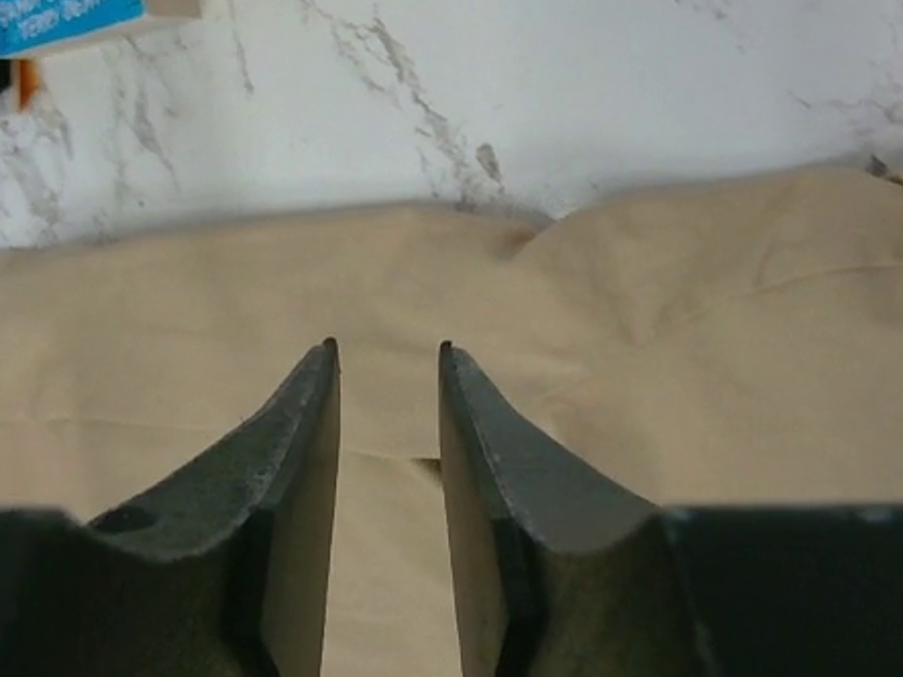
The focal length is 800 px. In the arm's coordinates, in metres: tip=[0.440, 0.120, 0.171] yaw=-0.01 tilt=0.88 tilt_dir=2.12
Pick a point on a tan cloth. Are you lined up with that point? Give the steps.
Tan cloth: pixel (824, 333)
Going straight down, the gripper lands at: (614, 259)
Offset right in the image ≈ 0.064 m
Offset up in the image ≈ -0.017 m
Image right, in the arm's axes = (cos(yaw), sin(yaw)) = (cos(-0.01), sin(-0.01)) = (1.000, -0.010)
Image up, in the arm's axes = (-sin(yaw), cos(yaw)) = (0.010, 1.000)
Move = offset right · image right + offset up · image up = 0.064 · (1.000, -0.010) + (-0.017) · (0.010, 1.000) = (0.064, -0.018) m
Goal = tip + move = (0.440, 0.120) + (0.064, -0.018) = (0.504, 0.102) m
Length of the move = √(0.064² + (-0.018)²) = 0.066 m
Lined up (within 0.02 m)? 0.066 ≥ 0.02, so no
